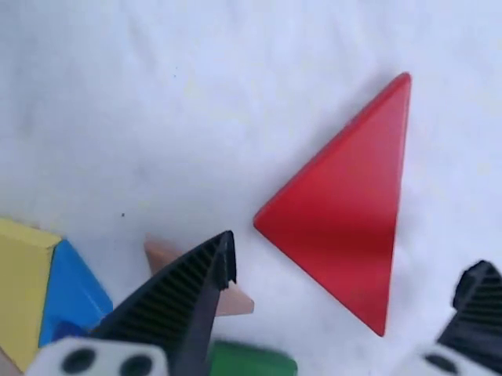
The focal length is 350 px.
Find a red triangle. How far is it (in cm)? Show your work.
Pixel: (332, 217)
Edges: (278, 192), (398, 204)
Size in the image = sqrt((398 - 278)^2 + (204 - 192)^2) = 121 px
Physical size: about 3.8 cm
Depth = focal length * physical size / size in the image = 350 * 3.8 / 121 = 11.0 cm
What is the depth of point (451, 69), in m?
0.107
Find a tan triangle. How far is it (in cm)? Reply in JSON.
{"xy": [234, 301], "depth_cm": 14.3}
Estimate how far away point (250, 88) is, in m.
0.114
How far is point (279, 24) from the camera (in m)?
0.107
